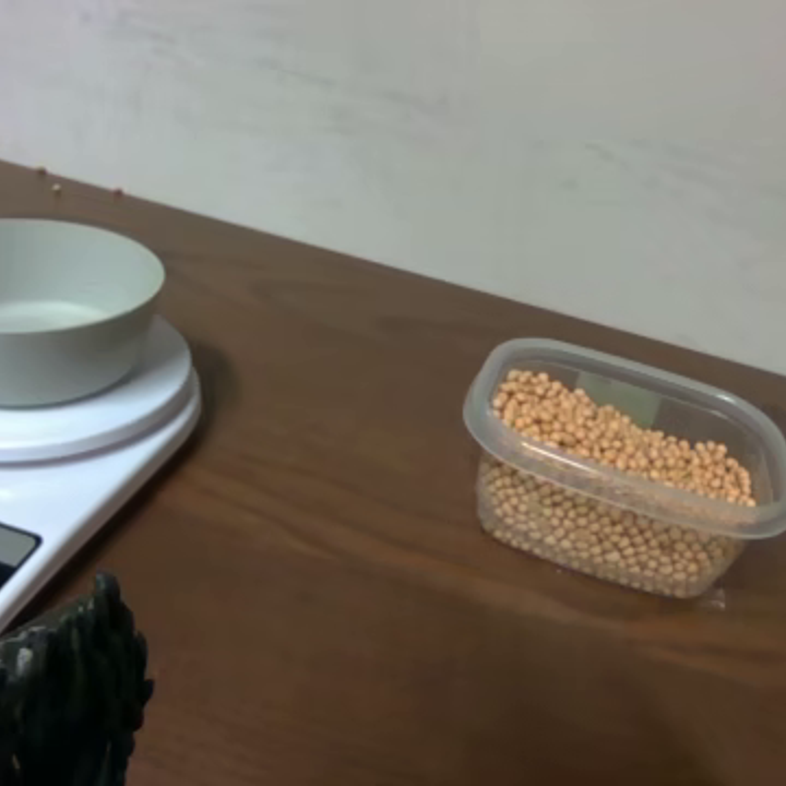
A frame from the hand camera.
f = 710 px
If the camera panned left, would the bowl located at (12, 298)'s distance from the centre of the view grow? No
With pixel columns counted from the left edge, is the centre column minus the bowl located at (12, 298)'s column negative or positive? Positive
